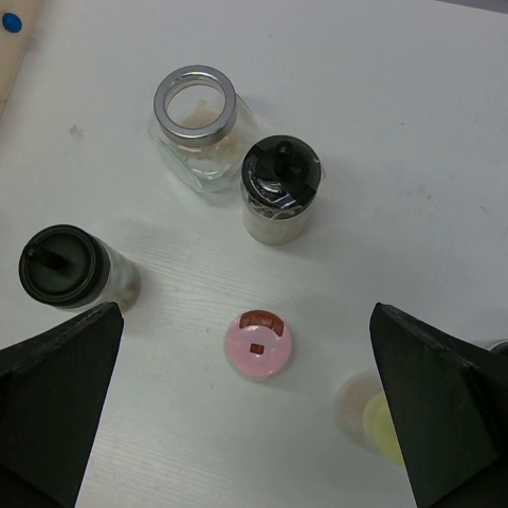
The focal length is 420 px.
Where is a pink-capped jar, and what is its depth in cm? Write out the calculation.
Pixel: (257, 344)
Edge pixels: (234, 320), (283, 369)
Size in pixels = sqrt((283 - 234)^2 + (369 - 320)^2) = 69 px
True size: about 4.7 cm
Depth = focal length * true size / size in pixels = 420 * 4.7 / 69 = 28.6 cm
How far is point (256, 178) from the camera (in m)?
0.316
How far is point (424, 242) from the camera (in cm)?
41.0
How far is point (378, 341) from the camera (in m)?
0.139
